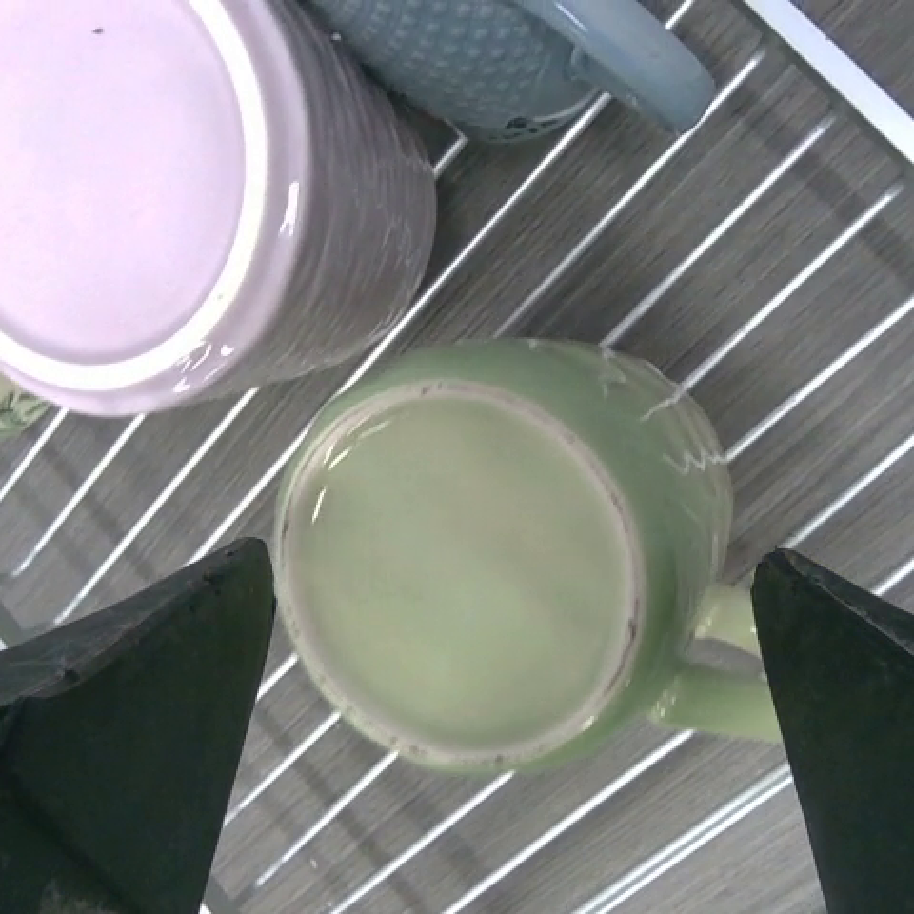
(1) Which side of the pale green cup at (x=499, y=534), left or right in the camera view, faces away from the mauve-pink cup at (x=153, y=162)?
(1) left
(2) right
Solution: 2
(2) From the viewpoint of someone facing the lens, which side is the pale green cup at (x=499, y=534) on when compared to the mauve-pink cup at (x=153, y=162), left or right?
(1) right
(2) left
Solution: 2
